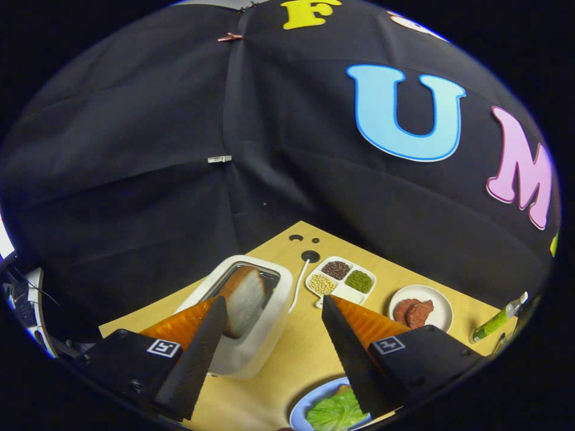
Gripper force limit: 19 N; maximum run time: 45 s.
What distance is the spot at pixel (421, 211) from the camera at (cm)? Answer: 45.7
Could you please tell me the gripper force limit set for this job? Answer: The gripper force limit is 19 N.
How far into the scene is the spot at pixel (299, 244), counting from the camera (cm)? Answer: 59.8
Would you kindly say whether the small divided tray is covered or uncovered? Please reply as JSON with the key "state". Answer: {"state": "uncovered"}
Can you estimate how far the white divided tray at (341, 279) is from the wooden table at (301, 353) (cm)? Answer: 22.8
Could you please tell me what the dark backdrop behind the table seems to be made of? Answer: Black fabric
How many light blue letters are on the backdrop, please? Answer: There is one light blue letter.
